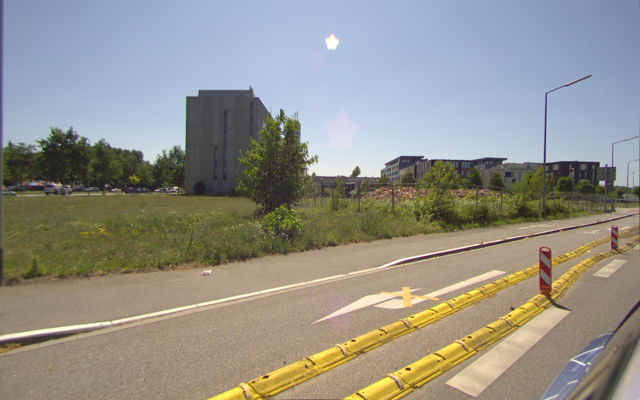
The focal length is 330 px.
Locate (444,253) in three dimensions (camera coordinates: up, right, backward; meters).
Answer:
(-1.44, 3.40, -8.73)

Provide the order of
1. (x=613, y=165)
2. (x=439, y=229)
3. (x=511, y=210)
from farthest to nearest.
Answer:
(x=613, y=165) > (x=511, y=210) > (x=439, y=229)

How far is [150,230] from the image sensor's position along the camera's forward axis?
1019 centimetres

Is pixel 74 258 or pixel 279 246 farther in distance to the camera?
pixel 279 246

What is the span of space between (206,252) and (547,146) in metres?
23.6

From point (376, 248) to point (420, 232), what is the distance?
4159mm

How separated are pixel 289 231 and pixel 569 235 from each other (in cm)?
1221

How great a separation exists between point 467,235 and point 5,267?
12.5m

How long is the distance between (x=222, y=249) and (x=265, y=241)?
3.79 feet

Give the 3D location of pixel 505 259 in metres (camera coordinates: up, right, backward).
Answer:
(-1.48, 4.61, -8.04)

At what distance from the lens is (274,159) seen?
17.8m

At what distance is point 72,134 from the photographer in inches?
2024

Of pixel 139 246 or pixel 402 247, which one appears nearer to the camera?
pixel 139 246

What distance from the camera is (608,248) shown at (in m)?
9.98

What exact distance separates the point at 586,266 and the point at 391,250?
4.10 metres

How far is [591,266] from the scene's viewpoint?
7230mm

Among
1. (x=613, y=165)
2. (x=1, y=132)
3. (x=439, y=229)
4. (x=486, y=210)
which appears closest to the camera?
(x=1, y=132)

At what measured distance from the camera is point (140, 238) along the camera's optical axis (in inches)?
359

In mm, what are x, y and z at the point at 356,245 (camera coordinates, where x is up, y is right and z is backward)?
(-1344, 1149, -9331)

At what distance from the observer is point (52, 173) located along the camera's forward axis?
4949cm

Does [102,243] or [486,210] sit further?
[486,210]

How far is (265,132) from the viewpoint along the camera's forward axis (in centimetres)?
1682

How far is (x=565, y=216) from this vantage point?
24567 millimetres
